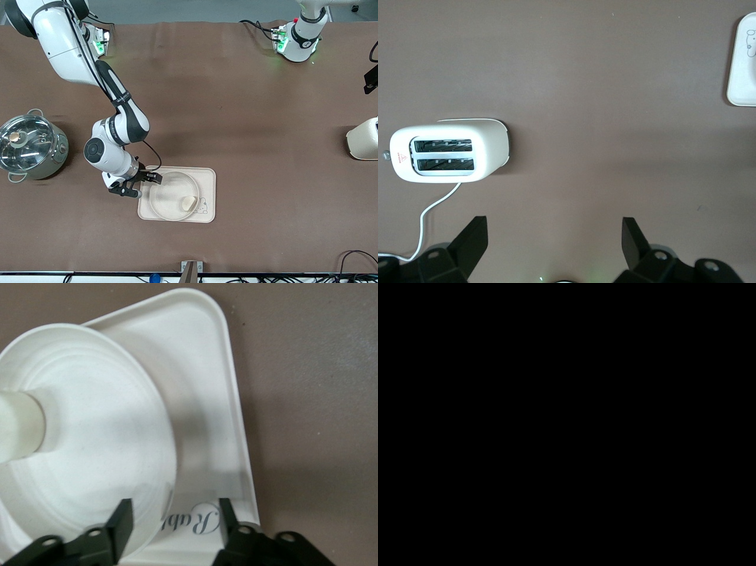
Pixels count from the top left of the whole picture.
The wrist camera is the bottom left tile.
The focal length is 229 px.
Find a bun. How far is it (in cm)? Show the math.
Pixel: (18, 433)
Endpoints: (22, 392), (22, 457)
Apparent size = 457 - 392 = 65 px
True size ≈ 6.0 cm
Distance from the camera = focal length · true size / apparent size = 229 · 6.0 / 65 = 21.1 cm
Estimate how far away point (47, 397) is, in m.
0.21
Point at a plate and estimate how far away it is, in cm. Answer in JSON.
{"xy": [101, 442], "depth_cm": 20.2}
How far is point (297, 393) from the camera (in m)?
0.15
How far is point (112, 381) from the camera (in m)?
0.19
